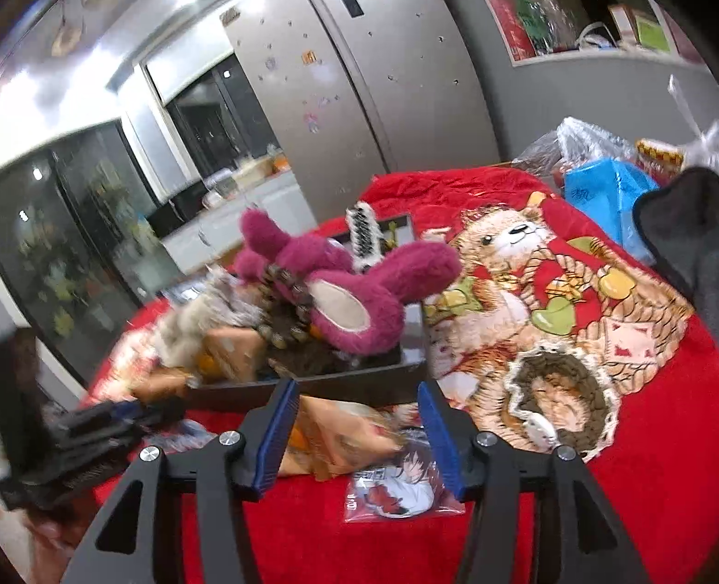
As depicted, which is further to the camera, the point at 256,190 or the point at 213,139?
the point at 213,139

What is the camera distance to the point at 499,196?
13.08 inches

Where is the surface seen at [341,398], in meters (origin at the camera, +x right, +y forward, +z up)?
(-0.012, 0.172, -0.067)

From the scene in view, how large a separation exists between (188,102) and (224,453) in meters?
2.59

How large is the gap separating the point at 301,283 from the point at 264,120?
6.858 ft

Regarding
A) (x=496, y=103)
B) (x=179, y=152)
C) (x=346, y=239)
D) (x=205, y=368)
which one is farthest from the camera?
(x=179, y=152)

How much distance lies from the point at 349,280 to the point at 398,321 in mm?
41

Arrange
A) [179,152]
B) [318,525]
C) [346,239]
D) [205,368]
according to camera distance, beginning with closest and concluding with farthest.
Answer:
[318,525], [205,368], [346,239], [179,152]

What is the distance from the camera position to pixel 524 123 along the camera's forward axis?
0.78 m

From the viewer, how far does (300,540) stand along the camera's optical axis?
11.3cm

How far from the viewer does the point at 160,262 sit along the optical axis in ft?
6.36

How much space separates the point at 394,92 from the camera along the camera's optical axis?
917 millimetres

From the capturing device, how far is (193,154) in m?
1.86

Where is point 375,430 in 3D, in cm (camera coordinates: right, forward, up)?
(0.8, 12.7, -6.7)

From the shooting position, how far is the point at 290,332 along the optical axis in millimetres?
203

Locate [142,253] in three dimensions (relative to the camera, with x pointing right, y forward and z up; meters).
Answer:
(-1.878, 1.923, 0.368)

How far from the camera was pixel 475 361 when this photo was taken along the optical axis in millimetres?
172

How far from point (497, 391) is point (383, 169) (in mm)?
1136

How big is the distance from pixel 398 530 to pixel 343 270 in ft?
0.61

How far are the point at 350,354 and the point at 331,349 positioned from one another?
1.3cm

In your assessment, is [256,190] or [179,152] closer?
[256,190]

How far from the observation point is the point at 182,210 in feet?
5.42

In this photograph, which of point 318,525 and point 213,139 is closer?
point 318,525
